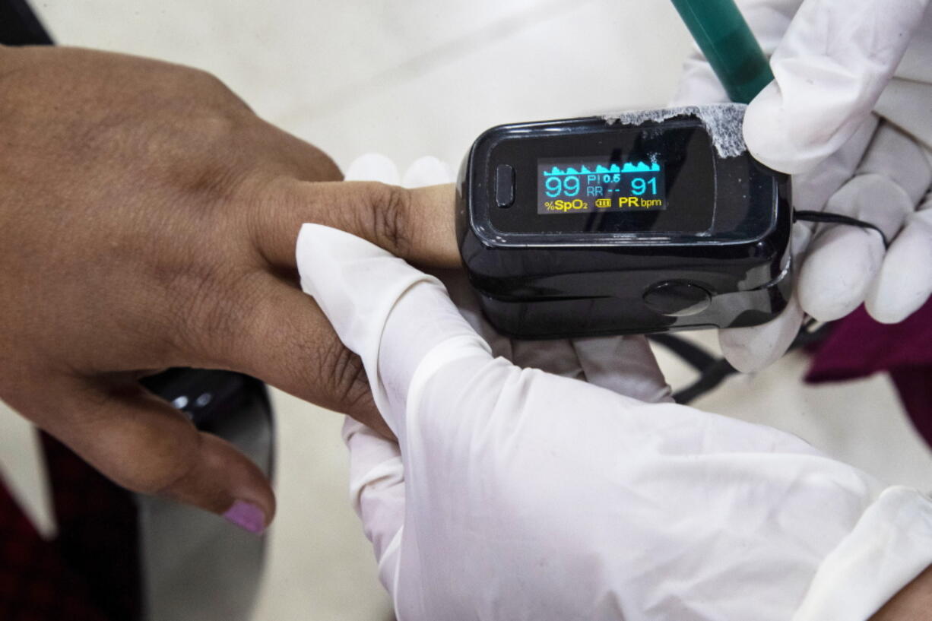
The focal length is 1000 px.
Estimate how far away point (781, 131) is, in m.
0.175
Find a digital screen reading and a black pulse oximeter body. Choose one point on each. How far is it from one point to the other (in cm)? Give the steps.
Digital screen reading: pixel (599, 185), depth ≈ 18.0 cm
Black pulse oximeter body: pixel (622, 229), depth ≈ 17.7 cm
Gap across the image ≈ 0.9 cm
Depth gap = 18.0 − 17.7 = 0.3 cm
Straight-line distance = √(gap across the image² + depth gap²) = √(0.9² + 0.3²) = 0.9 cm
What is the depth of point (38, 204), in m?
0.213
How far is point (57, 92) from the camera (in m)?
0.222
